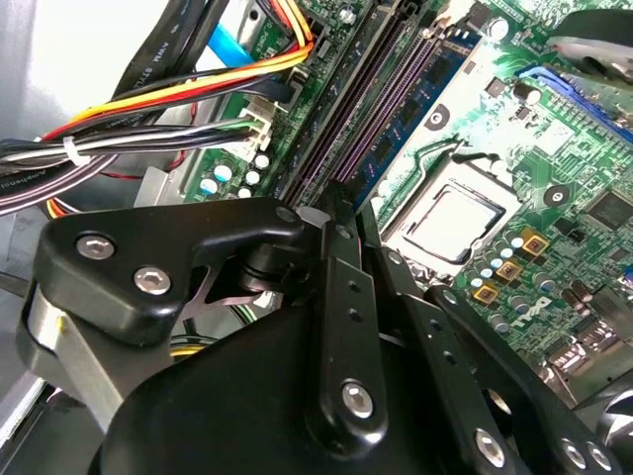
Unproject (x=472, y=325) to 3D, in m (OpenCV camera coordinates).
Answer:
(0.046, 0.027, 0.114)

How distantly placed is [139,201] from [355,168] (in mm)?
108

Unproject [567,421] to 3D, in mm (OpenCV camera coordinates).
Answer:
(59, 44, 90)

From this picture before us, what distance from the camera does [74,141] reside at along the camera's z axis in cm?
11.6

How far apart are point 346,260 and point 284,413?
0.06 m

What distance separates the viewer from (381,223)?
19.3cm

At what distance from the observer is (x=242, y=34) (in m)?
0.15

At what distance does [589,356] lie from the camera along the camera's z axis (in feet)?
0.76

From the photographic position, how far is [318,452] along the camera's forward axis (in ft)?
0.20

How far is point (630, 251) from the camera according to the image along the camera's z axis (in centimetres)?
20.4

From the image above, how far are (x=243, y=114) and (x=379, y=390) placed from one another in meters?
0.11

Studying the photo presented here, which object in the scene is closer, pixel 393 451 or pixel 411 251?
pixel 393 451

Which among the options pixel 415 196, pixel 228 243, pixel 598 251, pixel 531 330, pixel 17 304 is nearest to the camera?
pixel 228 243

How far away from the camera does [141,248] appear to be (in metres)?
0.08

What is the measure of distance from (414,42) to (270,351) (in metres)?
0.13

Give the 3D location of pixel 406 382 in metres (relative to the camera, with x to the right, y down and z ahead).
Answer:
(0.020, 0.032, 0.085)

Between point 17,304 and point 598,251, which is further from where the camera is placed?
point 598,251

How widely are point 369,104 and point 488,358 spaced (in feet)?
0.35

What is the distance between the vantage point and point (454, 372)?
3.23 inches

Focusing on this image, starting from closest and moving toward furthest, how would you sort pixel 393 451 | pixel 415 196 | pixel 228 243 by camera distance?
pixel 393 451, pixel 228 243, pixel 415 196

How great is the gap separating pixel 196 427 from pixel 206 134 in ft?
0.32

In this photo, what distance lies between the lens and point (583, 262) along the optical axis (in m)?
0.21

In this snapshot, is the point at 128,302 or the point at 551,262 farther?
the point at 551,262
